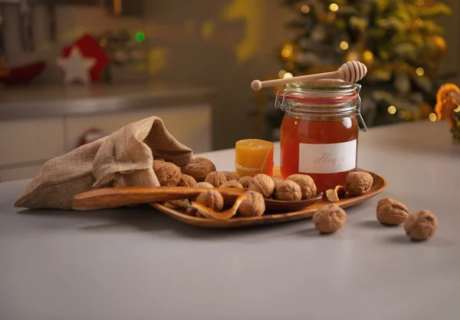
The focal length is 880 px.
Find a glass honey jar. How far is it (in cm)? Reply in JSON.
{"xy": [320, 130], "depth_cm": 123.1}
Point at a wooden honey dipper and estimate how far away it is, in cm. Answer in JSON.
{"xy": [343, 74], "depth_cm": 120.7}
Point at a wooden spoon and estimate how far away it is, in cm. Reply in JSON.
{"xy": [166, 196], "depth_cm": 116.2}
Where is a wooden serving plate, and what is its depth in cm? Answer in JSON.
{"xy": [274, 215], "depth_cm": 113.0}
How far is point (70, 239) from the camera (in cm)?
110.0
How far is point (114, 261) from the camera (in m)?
1.029
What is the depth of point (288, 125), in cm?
126.9
